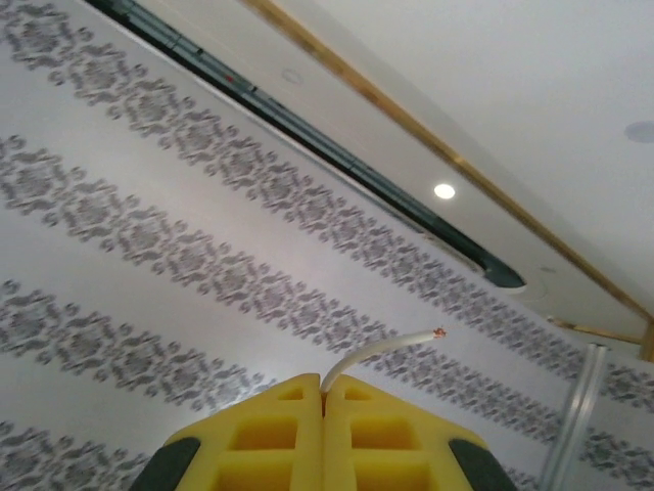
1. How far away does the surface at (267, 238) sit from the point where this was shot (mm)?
The depth is 529 mm.
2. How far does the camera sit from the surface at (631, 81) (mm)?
It's 1445 mm away.
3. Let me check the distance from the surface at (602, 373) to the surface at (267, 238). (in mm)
About 748 mm apart.
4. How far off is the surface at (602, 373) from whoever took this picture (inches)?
31.7 in or so.
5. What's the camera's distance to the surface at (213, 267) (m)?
I'd say 0.500 m.
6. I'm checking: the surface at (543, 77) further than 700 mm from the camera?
yes
